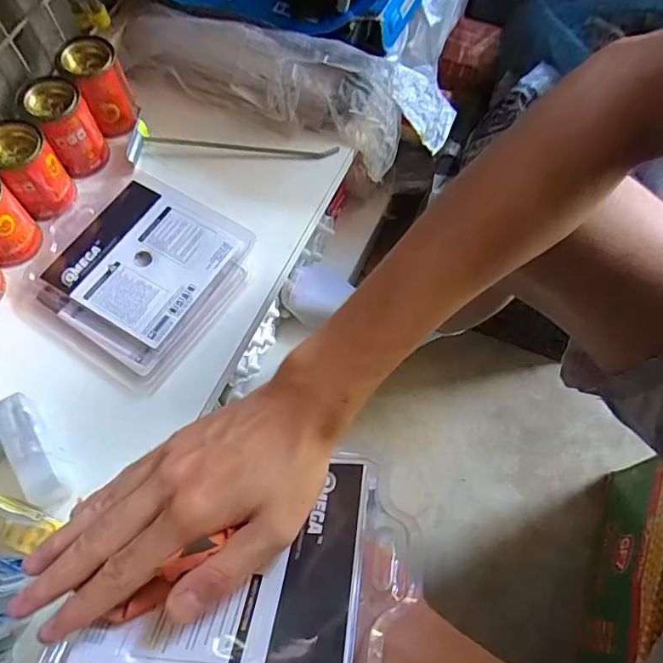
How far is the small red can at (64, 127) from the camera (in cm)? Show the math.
Edge pixels: (35, 79), (101, 169)
Real size ~ 10.8 cm
Apparent size = sqrt((101 - 35)**2 + (169 - 79)**2) = 112 px
Focal length ~ 500 px
Distance = focal length * real size / apparent size = 500 * 10.8 / 112 = 48.2 cm
